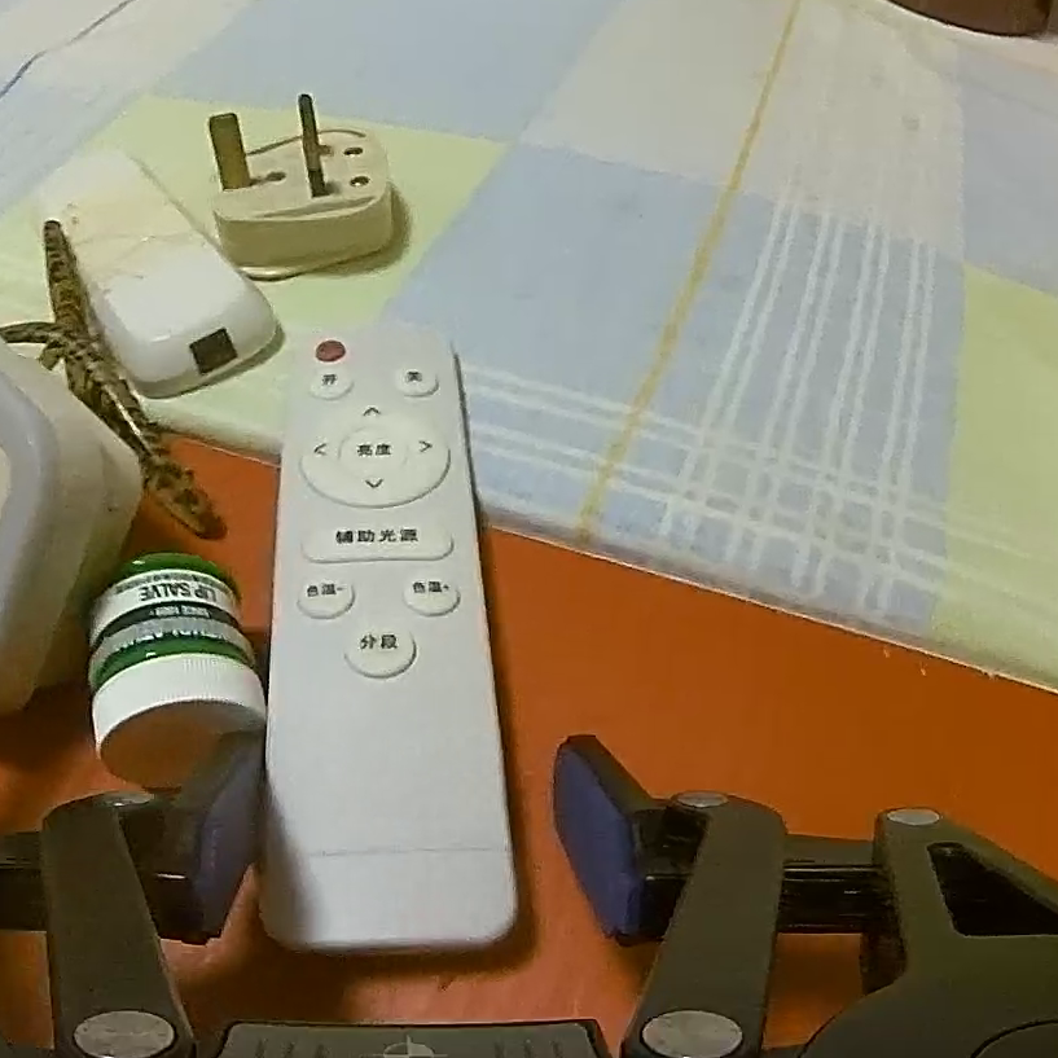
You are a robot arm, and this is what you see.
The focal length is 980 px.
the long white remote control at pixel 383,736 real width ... 0.039 m.
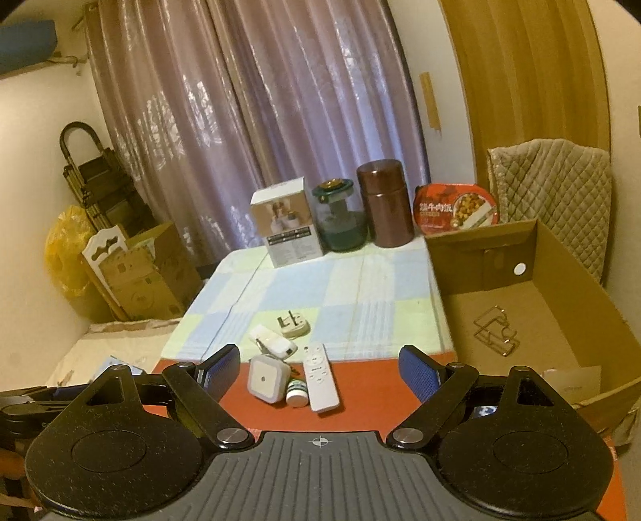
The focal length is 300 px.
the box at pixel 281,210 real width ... 0.137 m.
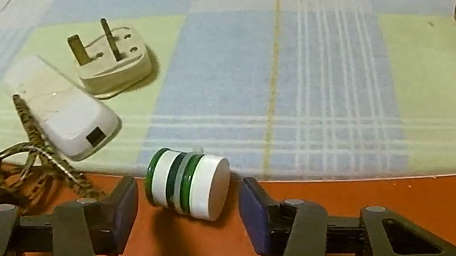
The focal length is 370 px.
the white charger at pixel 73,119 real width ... 0.035 m.
